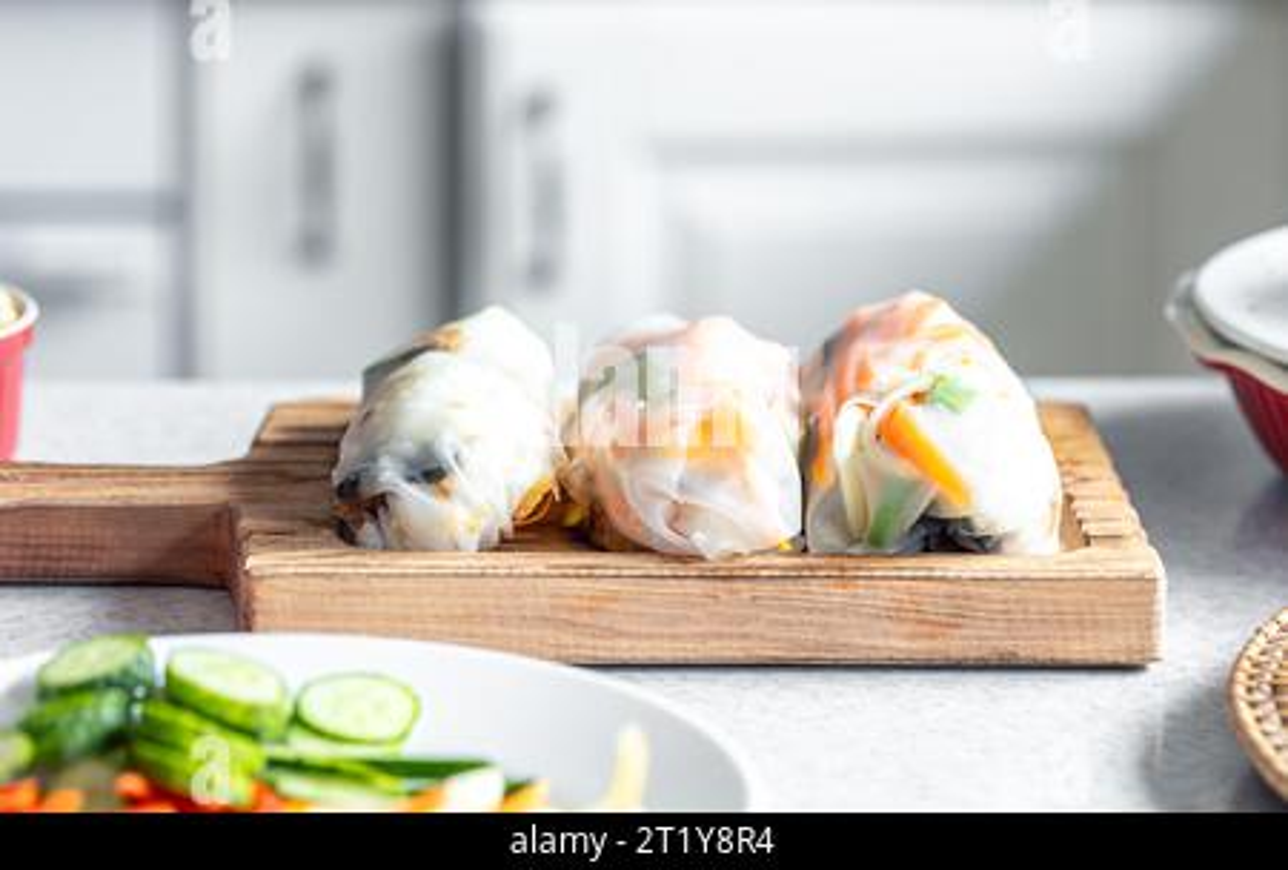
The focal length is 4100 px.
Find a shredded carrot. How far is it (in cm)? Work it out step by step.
Position in the image: (923, 453)
Edge pixels: (888, 413), (968, 505)
Apparent span = √((968 − 888)² + (505 − 413)²) = 122 px
Real span ≈ 2.6 cm
Distance from the camera = focal length × real span / apparent span = 4100 × 2.6 / 122 = 87.4 cm
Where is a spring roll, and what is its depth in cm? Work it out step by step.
Position in the image: (923, 439)
Edge pixels: (828, 341), (1034, 553)
Apparent span = √((1034 − 828)² + (553 − 341)²) = 296 px
Real span ≈ 6.3 cm
Distance from the camera = focal length × real span / apparent span = 4100 × 6.3 / 296 = 87.3 cm
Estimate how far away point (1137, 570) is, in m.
0.864
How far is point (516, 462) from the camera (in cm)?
89.2
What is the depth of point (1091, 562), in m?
0.869
